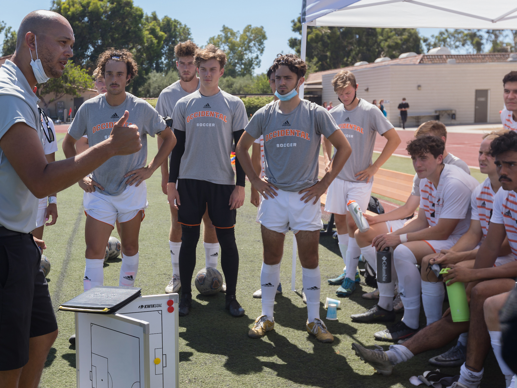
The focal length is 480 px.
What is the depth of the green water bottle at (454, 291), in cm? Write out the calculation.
Endpoints: (448, 268), (463, 321)
Physical span ~ 38.5 cm
Span in pixels = sqrt((463 - 448)**2 + (321 - 268)**2) = 55 px
Distance from the camera = focal length * physical span / span in pixels = 480 * 38.5 / 55 = 336.0 cm
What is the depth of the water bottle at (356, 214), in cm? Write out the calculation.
Endpoints: (349, 200), (366, 231)
Physical span ~ 34.4 cm
Span in pixels = sqrt((366 - 349)**2 + (231 - 200)**2) = 35 px
Distance from the camera = focal length * physical span / span in pixels = 480 * 34.4 / 35 = 471.8 cm
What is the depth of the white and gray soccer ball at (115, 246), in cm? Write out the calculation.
Endpoints: (113, 236), (113, 259)
Physical span ~ 29.4 cm
Span in pixels = 259 - 236 = 23 px
Distance from the camera = focal length * physical span / span in pixels = 480 * 29.4 / 23 = 613.6 cm
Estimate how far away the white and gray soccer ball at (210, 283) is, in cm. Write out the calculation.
Endpoints: (195, 281), (223, 281)
Physical span ~ 29.1 cm
Span in pixels = 223 - 195 = 28 px
Distance from the camera = focal length * physical span / span in pixels = 480 * 29.1 / 28 = 498.9 cm
